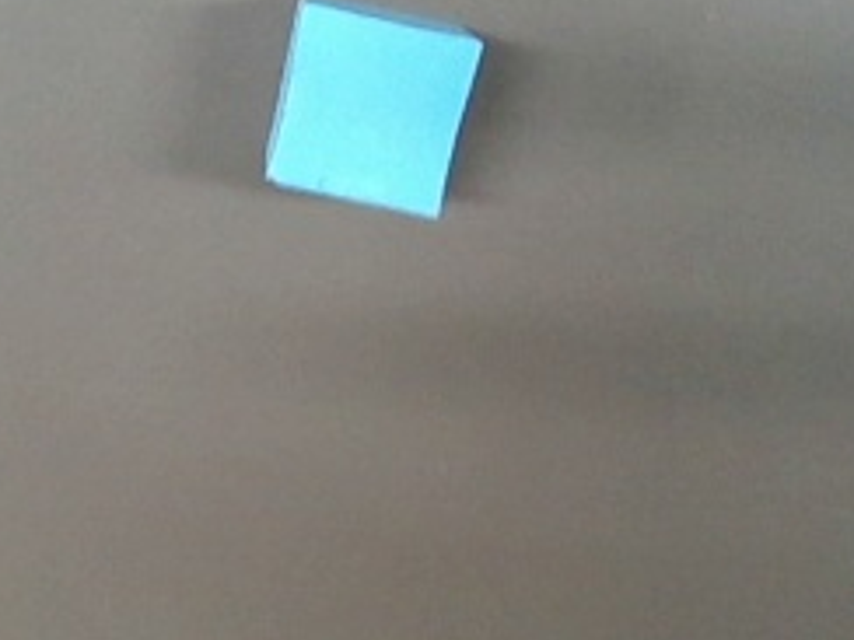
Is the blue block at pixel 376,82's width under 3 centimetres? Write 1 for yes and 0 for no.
0
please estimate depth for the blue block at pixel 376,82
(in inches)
approx. 17.3 inches
